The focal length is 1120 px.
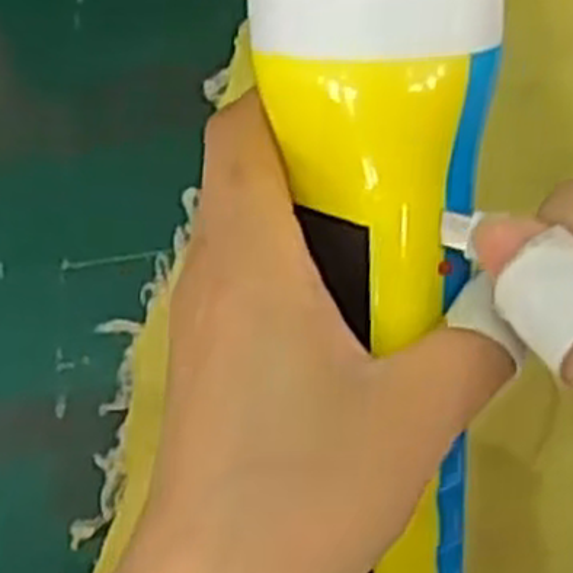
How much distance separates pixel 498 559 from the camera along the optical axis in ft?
1.12

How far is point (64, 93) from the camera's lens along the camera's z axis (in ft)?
1.23

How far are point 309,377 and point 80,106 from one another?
178 mm

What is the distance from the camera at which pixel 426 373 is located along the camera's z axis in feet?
0.77

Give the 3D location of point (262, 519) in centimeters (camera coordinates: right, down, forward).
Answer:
(-0.5, 4.8, 22.9)

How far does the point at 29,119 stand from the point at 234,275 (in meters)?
0.17

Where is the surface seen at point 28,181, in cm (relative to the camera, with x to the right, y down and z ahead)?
(-8.4, -3.4, 37.4)

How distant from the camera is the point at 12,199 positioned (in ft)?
1.23

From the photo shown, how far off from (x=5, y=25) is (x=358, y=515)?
228 mm

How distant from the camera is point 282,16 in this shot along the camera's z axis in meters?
0.23

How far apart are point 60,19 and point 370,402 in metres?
0.21

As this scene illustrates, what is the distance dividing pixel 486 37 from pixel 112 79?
17.4 centimetres

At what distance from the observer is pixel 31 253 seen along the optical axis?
372mm

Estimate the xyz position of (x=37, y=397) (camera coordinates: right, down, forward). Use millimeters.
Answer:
(-81, 37, 367)

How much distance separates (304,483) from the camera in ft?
0.75

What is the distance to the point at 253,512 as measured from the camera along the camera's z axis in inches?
8.99

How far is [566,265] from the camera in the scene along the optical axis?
0.22m

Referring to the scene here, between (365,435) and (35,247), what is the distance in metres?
0.18
